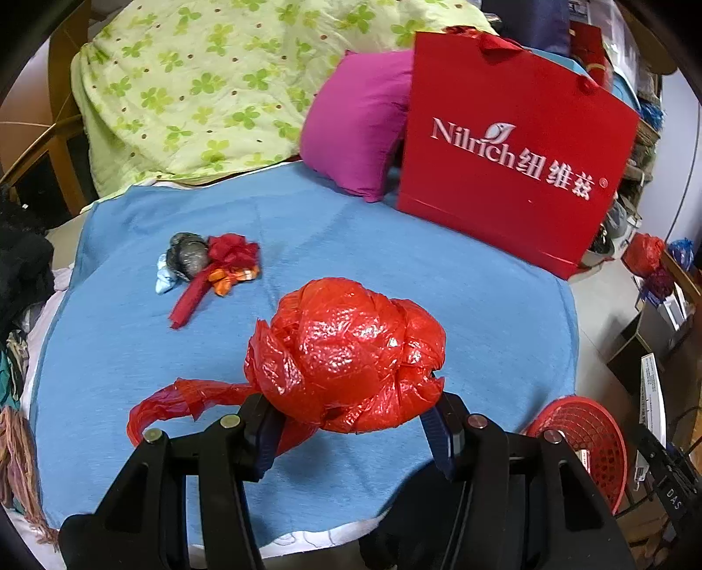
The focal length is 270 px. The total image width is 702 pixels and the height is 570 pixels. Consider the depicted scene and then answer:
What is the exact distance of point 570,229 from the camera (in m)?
0.30

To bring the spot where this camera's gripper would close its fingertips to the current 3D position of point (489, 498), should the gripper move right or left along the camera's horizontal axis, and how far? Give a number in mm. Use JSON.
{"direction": "right", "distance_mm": 33}

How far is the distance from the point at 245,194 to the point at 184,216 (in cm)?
15.3

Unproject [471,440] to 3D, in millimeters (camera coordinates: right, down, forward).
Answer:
(37, 43, 68)

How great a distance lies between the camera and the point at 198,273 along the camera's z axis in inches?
12.73

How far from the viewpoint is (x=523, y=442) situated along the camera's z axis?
0.06 metres

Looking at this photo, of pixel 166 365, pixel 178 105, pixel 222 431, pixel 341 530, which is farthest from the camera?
pixel 178 105

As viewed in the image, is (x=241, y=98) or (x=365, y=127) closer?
(x=365, y=127)

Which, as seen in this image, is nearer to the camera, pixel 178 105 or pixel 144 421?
pixel 144 421

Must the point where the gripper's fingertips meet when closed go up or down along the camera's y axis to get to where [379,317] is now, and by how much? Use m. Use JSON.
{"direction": "up", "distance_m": 0.029}

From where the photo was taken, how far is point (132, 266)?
398mm

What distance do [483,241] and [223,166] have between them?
2.528ft

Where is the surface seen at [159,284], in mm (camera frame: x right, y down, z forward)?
(-291, -24, 334)

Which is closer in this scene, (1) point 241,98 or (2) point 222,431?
(2) point 222,431

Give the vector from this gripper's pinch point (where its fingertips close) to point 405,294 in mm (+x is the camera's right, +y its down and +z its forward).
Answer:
(68, -42, 201)

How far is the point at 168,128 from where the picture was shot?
0.62m

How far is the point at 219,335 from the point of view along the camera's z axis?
290 millimetres

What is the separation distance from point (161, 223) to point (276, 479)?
59.8 centimetres

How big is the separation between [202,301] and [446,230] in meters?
0.40

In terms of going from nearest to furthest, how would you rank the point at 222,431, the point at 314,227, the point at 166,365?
1. the point at 222,431
2. the point at 166,365
3. the point at 314,227

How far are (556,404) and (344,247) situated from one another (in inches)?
15.72

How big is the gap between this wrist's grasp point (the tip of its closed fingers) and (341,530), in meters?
0.17

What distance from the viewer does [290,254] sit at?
14.84 inches

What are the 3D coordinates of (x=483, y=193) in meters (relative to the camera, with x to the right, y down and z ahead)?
(0.199, -0.162, 0.346)

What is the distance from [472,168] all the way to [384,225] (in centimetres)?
17.7

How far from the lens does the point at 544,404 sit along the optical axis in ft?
0.87

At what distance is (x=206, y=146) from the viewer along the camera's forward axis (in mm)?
681
